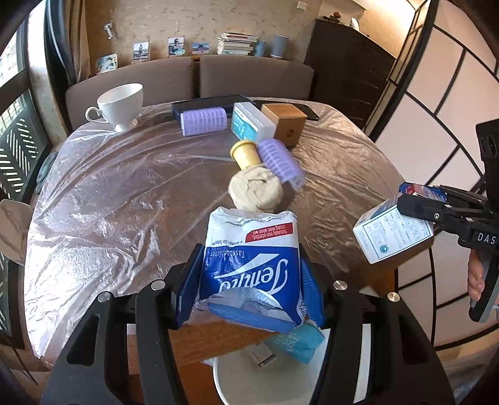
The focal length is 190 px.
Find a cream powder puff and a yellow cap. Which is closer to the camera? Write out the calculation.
Cream powder puff: pixel (256, 190), depth: about 18.8 cm
Yellow cap: pixel (245, 153), depth: about 22.0 cm
Comparison: 18.8 < 22.0
Answer: cream powder puff
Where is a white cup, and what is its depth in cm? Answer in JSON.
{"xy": [120, 104], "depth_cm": 20.9}
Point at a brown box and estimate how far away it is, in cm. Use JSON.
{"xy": [285, 123], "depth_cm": 24.3}
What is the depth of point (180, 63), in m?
0.88
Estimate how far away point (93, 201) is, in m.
0.17
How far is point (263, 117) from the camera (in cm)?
23.2
